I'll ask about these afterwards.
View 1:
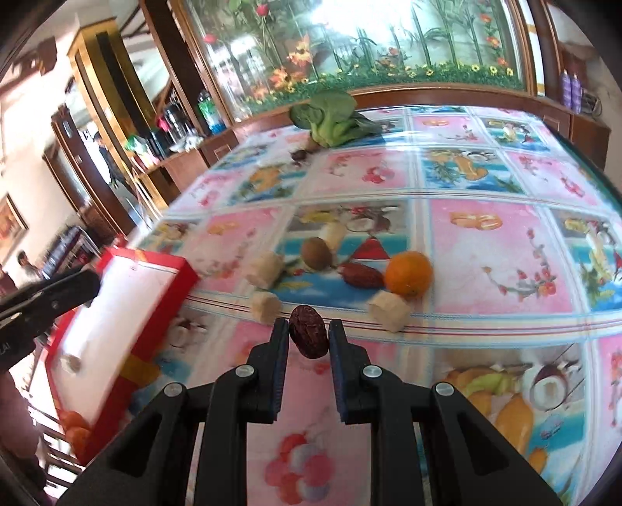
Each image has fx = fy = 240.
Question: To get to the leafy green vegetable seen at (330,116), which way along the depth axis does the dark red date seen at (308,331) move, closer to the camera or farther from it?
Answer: Farther.

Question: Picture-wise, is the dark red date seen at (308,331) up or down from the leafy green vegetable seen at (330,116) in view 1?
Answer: Down.

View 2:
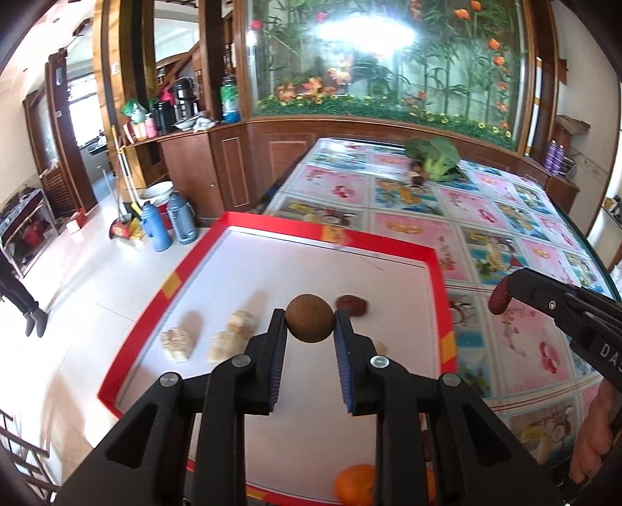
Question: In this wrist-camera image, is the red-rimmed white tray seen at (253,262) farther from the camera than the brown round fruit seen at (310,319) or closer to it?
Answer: Farther.

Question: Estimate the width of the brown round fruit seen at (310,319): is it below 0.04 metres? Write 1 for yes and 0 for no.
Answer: 1

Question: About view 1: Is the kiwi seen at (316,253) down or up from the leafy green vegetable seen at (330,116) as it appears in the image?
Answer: Down.

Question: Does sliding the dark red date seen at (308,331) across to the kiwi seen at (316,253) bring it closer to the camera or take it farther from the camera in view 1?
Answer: Farther.

